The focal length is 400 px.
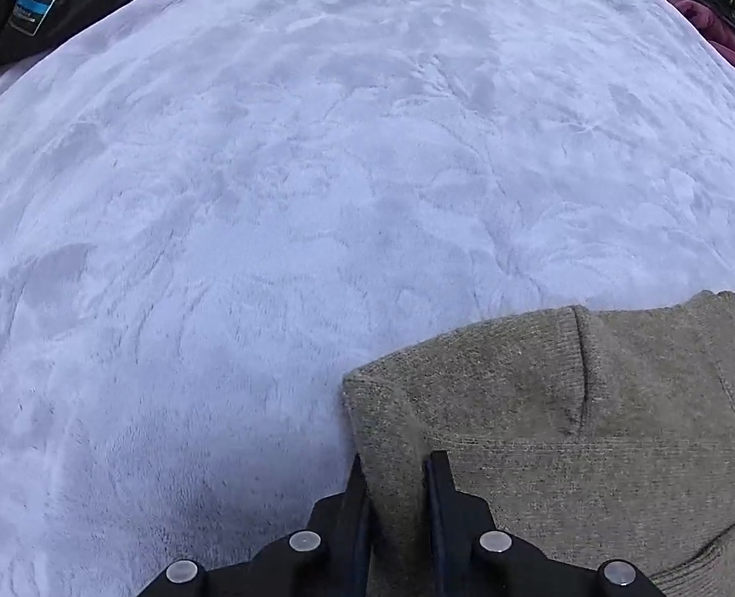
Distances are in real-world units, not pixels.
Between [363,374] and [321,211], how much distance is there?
6.5 centimetres

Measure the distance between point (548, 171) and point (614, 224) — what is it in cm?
4.0

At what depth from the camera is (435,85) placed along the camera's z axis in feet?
0.608

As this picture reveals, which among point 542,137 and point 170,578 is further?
point 542,137

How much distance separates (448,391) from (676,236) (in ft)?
0.537

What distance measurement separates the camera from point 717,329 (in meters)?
0.139

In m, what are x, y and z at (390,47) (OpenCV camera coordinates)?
(0.009, -0.144, 0.198)

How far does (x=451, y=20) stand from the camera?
0.747 ft

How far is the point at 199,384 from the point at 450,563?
89 millimetres

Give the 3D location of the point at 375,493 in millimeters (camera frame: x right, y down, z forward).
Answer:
(1, 49, 94)

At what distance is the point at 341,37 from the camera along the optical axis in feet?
0.652

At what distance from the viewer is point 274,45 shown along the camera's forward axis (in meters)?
0.192

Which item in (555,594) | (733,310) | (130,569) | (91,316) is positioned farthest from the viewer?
(733,310)

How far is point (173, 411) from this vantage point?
0.368 feet

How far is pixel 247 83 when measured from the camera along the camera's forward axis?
0.578 ft

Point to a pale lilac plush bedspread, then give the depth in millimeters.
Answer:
(300, 208), 147 millimeters

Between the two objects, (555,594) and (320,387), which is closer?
(555,594)

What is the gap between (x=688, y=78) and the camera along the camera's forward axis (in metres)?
0.274

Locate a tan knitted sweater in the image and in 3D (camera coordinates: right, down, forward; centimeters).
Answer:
[626, 470], at (8.8, 5.6, 10.8)
